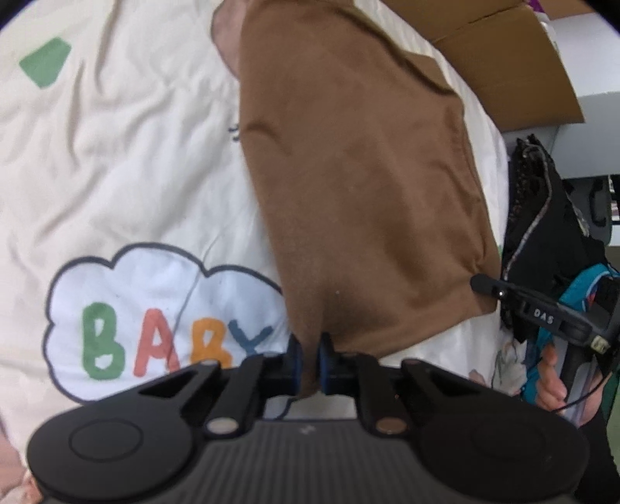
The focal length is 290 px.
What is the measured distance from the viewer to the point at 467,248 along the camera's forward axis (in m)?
0.260

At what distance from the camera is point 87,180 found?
0.128 metres

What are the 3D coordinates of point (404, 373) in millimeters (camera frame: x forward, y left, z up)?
(90, -33, -33)

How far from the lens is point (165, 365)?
0.153 m

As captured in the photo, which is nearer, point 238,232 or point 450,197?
point 238,232

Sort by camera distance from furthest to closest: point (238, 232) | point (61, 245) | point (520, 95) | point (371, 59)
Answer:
point (520, 95), point (371, 59), point (238, 232), point (61, 245)

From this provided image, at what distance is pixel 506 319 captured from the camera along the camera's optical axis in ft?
1.242

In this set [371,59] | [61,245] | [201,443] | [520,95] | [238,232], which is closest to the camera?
[201,443]

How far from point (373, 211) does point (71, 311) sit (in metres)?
0.210

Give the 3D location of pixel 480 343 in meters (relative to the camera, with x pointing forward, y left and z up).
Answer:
(0.336, -0.238, -0.093)

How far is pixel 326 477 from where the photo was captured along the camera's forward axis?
4.4cm

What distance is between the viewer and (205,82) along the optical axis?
0.165m

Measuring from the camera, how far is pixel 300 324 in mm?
160

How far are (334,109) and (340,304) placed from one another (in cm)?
14.6

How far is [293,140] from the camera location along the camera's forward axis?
0.179 meters

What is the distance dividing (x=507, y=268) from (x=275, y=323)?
0.359 metres

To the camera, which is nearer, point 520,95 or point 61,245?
point 61,245

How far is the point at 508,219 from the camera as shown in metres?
0.386

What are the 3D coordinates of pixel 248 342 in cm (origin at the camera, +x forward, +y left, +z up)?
(18.1, 3.7, -4.4)

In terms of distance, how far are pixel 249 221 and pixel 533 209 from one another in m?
0.416

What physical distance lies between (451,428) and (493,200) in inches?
16.61

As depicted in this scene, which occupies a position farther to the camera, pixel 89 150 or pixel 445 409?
pixel 89 150
